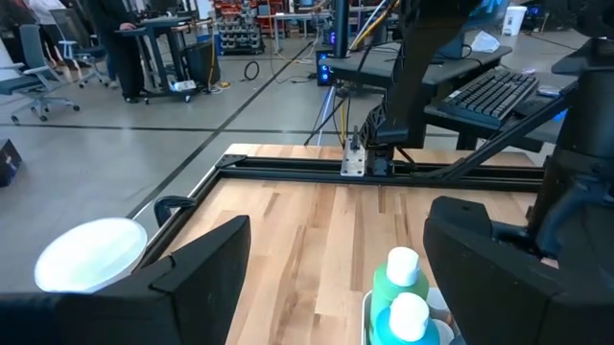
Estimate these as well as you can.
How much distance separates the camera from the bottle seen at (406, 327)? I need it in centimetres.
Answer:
22.2 cm
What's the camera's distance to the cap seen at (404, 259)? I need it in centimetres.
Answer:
26.7 cm
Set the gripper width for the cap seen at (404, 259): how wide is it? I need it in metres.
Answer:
0.026 m
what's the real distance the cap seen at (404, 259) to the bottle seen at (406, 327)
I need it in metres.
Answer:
0.060 m
